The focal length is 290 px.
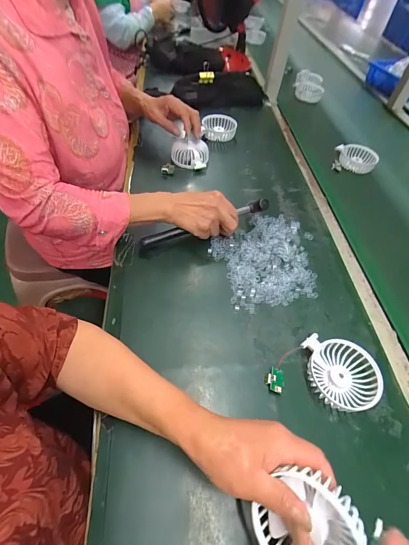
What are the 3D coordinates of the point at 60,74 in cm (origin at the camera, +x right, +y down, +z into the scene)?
(-22.0, -30.2, 44.4)

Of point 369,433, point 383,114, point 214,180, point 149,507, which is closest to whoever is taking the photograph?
point 149,507

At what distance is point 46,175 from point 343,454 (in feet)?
1.79

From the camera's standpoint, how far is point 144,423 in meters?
0.31

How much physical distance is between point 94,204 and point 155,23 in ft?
3.29

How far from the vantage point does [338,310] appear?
18.13 inches

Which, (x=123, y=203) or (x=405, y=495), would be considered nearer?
(x=405, y=495)

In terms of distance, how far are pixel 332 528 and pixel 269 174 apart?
0.60m

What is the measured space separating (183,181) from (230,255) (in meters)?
0.23

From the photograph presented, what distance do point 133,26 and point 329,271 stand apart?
104.7 centimetres

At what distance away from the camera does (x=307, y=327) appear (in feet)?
1.46

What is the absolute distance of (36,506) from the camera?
234 mm

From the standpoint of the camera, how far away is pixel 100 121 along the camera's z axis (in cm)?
53.0

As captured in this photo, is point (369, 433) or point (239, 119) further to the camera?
point (239, 119)

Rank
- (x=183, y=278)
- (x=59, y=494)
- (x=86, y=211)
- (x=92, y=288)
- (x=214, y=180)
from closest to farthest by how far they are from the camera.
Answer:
1. (x=59, y=494)
2. (x=86, y=211)
3. (x=183, y=278)
4. (x=214, y=180)
5. (x=92, y=288)

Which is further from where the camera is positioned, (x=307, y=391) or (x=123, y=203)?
(x=123, y=203)

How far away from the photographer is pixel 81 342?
13.26 inches

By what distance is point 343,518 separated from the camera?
0.22 metres

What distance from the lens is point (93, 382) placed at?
1.072 feet

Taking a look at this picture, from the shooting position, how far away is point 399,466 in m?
0.34

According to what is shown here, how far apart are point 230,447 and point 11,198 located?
429mm

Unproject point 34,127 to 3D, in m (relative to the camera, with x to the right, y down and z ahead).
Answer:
(-0.241, -0.205, 0.411)

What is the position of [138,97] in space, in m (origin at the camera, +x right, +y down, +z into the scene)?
(-0.145, -0.383, 0.637)
